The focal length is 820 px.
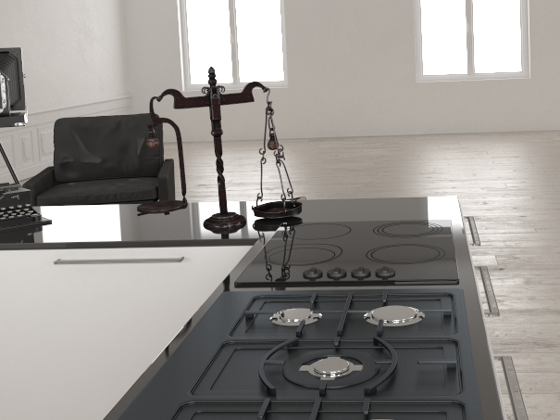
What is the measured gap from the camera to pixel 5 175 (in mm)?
9678

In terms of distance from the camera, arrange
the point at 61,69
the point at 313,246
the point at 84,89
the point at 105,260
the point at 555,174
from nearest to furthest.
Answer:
1. the point at 313,246
2. the point at 105,260
3. the point at 555,174
4. the point at 61,69
5. the point at 84,89

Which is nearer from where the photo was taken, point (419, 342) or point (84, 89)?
point (419, 342)

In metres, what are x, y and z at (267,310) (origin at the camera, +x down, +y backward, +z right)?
(0.20, -1.70, -0.02)

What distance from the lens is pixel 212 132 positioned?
8.23ft

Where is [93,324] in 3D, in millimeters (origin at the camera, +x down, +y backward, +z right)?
(327, -2478, -537)

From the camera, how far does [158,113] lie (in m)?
13.5

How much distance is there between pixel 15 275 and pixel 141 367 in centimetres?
45

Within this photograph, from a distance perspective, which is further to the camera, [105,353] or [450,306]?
[105,353]

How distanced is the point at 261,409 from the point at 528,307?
3400 mm

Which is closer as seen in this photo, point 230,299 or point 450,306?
point 450,306

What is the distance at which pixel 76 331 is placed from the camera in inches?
98.1

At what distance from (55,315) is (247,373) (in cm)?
126

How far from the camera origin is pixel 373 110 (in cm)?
1290

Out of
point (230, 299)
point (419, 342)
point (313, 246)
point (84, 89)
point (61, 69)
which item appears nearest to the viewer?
point (419, 342)

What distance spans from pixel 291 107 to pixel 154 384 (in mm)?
11929

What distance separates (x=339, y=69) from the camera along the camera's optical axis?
42.2ft

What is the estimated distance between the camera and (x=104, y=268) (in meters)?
2.44

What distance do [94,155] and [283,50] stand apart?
23.6ft

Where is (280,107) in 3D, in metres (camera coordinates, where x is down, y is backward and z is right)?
(-1.66, -13.15, 0.01)

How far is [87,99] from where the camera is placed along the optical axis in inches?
470

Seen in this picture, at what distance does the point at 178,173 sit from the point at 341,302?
329 inches

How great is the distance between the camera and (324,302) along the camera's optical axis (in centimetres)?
172
